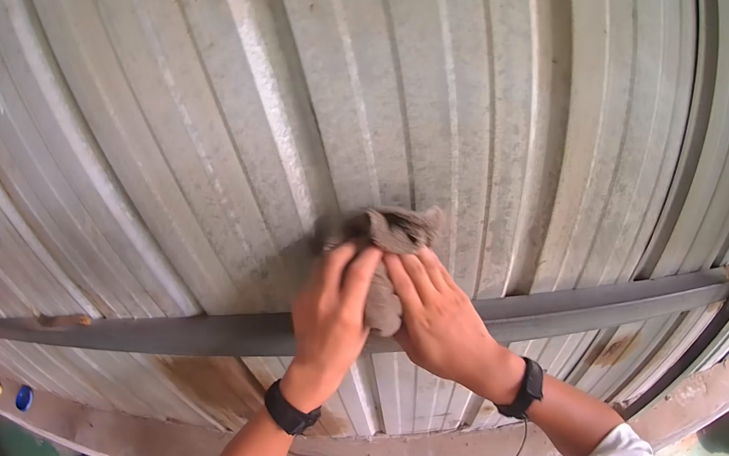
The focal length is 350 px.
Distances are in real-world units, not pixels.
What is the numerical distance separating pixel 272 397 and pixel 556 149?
0.371m

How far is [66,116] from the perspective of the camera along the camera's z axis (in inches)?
9.79

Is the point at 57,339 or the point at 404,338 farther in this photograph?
the point at 57,339

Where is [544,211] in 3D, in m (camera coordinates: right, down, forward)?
(0.196, -0.022, 0.344)

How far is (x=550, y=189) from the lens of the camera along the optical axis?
0.325 m

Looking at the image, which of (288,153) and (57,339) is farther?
(57,339)

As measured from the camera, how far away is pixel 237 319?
1.481 ft

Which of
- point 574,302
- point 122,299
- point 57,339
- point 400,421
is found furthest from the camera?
point 400,421

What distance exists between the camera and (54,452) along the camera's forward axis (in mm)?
1239

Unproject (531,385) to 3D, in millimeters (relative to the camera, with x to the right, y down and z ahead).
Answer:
(164, 140, 282)

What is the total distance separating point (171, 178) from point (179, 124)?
0.063m

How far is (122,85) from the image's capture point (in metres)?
0.236

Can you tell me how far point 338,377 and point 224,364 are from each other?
35.2cm

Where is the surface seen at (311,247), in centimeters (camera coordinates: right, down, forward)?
(-5.7, 2.0, 37.1)

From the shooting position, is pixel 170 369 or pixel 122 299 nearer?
pixel 122 299

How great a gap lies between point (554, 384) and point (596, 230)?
0.183 meters

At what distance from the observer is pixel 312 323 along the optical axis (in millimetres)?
310

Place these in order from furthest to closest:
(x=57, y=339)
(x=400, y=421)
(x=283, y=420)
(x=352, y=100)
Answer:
(x=400, y=421) → (x=57, y=339) → (x=283, y=420) → (x=352, y=100)

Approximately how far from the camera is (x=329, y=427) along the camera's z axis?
727 millimetres

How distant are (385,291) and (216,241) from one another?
0.195m

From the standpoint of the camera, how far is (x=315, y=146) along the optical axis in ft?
0.995

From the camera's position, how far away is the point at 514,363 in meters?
0.300

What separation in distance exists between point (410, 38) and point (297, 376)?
31.8 cm
